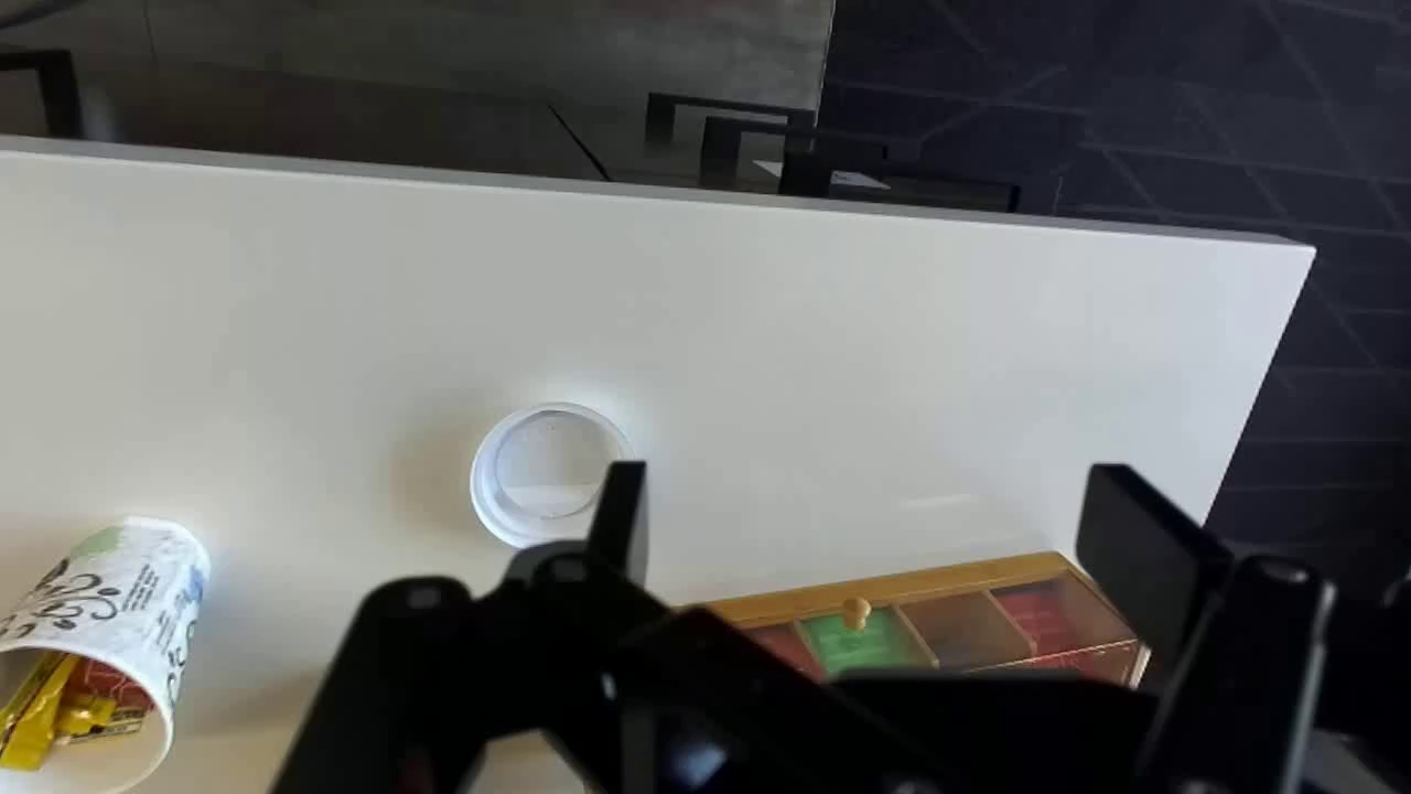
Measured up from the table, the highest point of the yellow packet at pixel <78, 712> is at 7.9 cm.
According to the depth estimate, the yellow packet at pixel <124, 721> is 37.1 cm from the camera.
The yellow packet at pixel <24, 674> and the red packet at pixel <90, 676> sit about 2.6 cm from each other.
